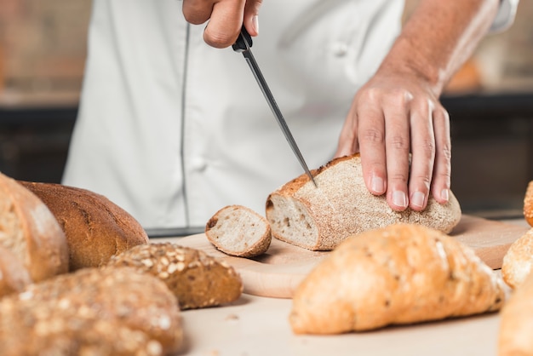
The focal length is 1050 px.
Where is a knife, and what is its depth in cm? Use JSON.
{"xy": [262, 84], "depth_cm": 105.4}
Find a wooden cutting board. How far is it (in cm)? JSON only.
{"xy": [302, 261], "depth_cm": 97.3}
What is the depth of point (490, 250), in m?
1.00
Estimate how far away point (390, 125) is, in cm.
109.7
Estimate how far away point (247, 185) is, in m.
1.31
